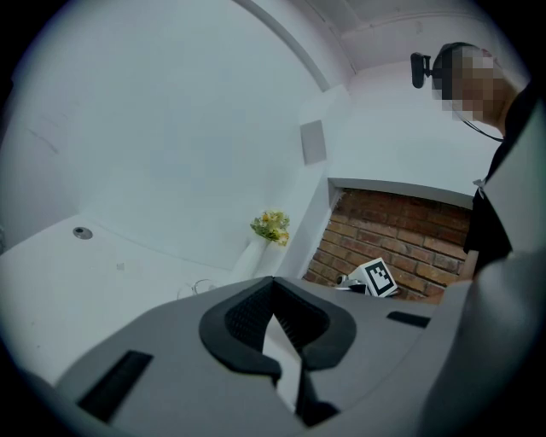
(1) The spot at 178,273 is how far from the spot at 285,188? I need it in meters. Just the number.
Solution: 0.604
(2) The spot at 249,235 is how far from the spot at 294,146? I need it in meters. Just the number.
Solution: 0.529
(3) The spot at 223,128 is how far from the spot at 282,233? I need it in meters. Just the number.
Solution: 0.464
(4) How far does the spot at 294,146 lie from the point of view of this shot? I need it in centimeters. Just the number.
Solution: 64.6
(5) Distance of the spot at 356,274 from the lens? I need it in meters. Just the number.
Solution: 0.197
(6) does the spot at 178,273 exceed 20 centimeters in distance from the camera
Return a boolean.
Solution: True
